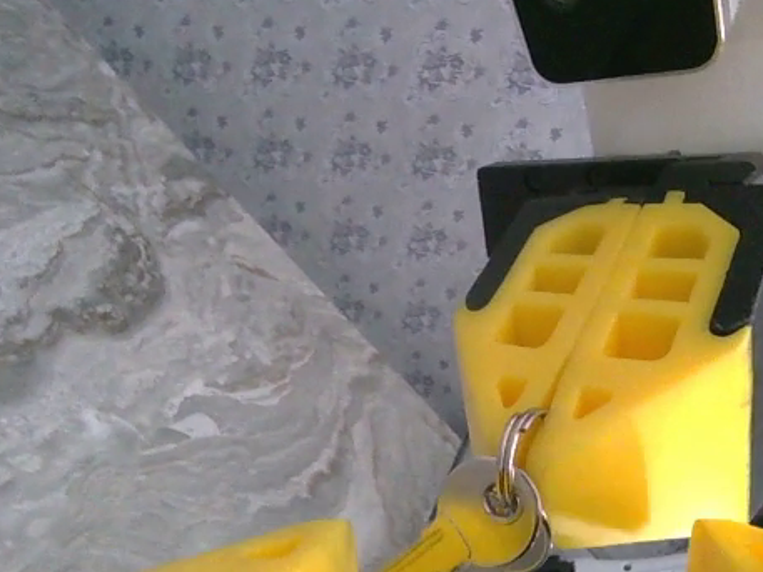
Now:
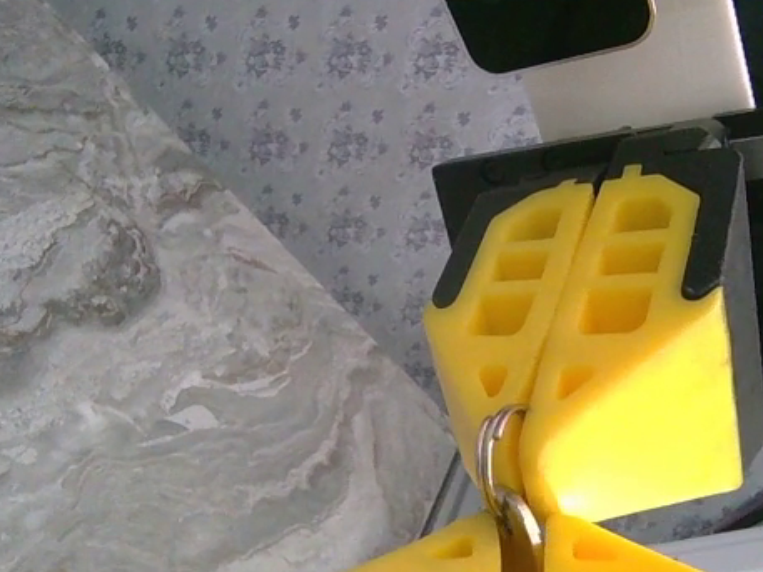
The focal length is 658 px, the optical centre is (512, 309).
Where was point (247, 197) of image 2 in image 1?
[251, 205]
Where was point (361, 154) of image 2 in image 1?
[364, 163]
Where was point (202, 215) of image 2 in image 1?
[207, 223]
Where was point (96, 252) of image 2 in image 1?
[101, 260]
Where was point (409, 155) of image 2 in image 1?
[412, 166]
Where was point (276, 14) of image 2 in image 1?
[282, 24]
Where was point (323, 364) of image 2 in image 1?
[324, 372]
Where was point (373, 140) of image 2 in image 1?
[376, 150]
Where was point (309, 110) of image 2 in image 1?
[314, 120]
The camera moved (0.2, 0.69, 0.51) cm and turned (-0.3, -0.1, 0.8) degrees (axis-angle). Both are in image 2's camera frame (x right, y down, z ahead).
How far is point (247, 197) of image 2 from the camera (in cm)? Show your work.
In image 1: (251, 205)
Lens distortion: small
Corrected for the turn = (251, 205) rotated by (0.3, 0.1, -0.8) degrees = (251, 205)
Shift in y = 205 - 197 = 8 px, too small to triangulate
Estimated depth ≈ 70.4 cm
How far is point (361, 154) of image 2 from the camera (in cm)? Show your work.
In image 1: (364, 163)
Lens distortion: small
Corrected for the turn = (364, 163) rotated by (0.3, 0.1, -0.8) degrees = (363, 162)
Shift in y = 162 - 154 = 8 px, too small to triangulate
Estimated depth ≈ 66.5 cm
